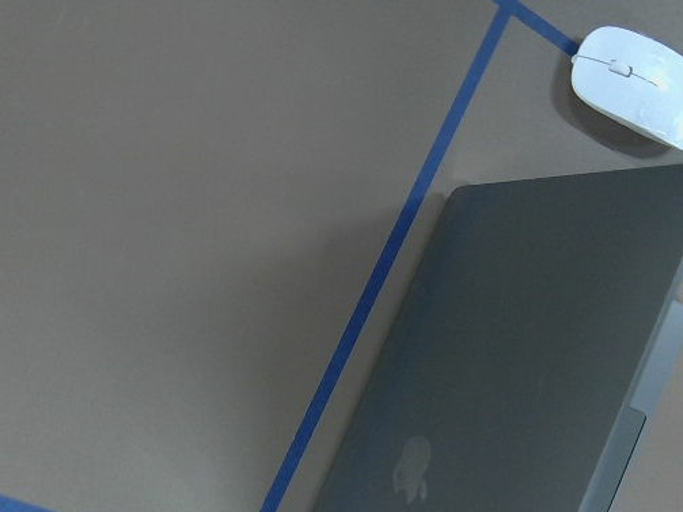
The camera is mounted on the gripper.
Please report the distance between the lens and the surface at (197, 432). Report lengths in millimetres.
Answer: approx. 374 mm
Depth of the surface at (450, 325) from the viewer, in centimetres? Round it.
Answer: approx. 34 cm
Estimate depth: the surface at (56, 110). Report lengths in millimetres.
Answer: approx. 342 mm
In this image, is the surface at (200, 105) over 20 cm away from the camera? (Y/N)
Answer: Y
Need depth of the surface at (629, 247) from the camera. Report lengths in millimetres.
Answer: approx. 235 mm
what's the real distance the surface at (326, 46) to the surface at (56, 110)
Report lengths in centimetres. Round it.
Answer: approx. 16 cm
